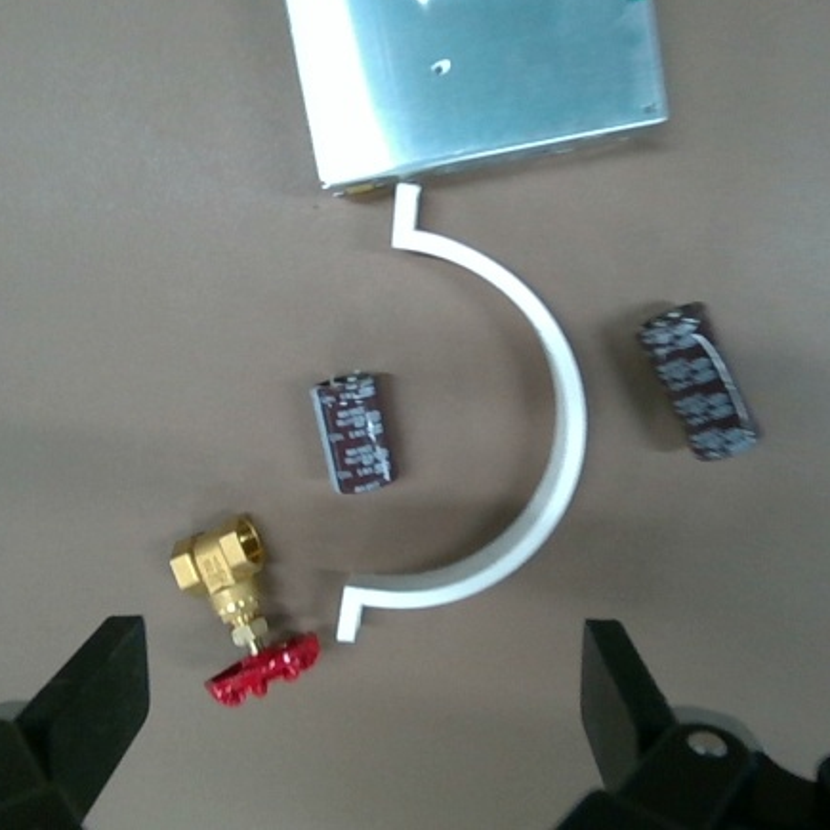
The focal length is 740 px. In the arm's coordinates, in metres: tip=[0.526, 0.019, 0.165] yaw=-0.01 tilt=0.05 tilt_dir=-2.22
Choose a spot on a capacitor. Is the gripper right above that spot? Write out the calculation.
Capacitor: at (359, 435)
Where the gripper would land: (396, 481)
Offset right in the image: about -0.014 m
Offset up in the image: about 0.021 m
Image right, in the arm's axes = (cos(yaw), sin(yaw)) = (cos(-0.01), sin(-0.01)) = (1.000, -0.010)
Image up, in the arm's axes = (-sin(yaw), cos(yaw)) = (0.010, 1.000)
Move = offset right * image right + offset up * image up = -0.014 * (1.000, -0.010) + 0.021 * (0.010, 1.000) = (-0.014, 0.021) m
Goal = tip + move = (0.526, 0.019) + (-0.014, 0.021) = (0.512, 0.040) m
Length of the move = sqrt((-0.014)^2 + 0.021^2) = 0.025 m
Lined up (within 0.02 m)? 0.025 >= 0.02, so no
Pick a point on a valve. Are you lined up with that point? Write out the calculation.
Valve: at (237, 607)
Where the gripper would land: (396, 481)
Offset right in the image: about -0.070 m
Offset up in the image: about -0.055 m
Image right, in the arm's axes = (cos(yaw), sin(yaw)) = (cos(-0.01), sin(-0.01)) = (1.000, -0.010)
Image up, in the arm's axes = (-sin(yaw), cos(yaw)) = (0.010, 1.000)
Move = offset right * image right + offset up * image up = -0.070 * (1.000, -0.010) + (-0.055) * (0.010, 1.000) = (-0.071, -0.054) m
Goal = tip + move = (0.526, 0.019) + (-0.071, -0.054) = (0.455, -0.035) m
Length of the move = sqrt((-0.071)^2 + (-0.054)^2) = 0.089 m
Lined up (within 0.02 m)? 0.089 >= 0.02, so no
